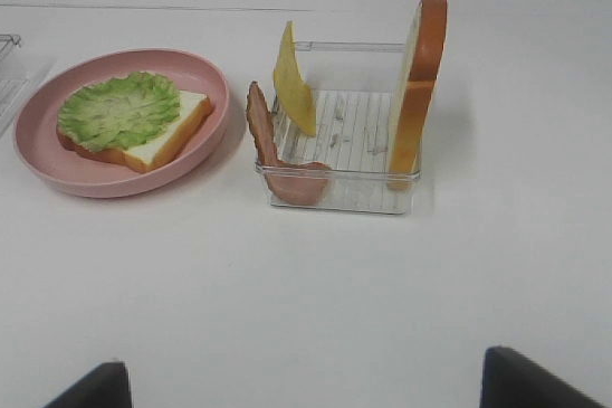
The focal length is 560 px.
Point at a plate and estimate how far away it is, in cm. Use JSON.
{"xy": [78, 176], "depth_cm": 51.7}
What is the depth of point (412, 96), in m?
0.413
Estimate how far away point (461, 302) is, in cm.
41.4
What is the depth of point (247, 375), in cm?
38.7
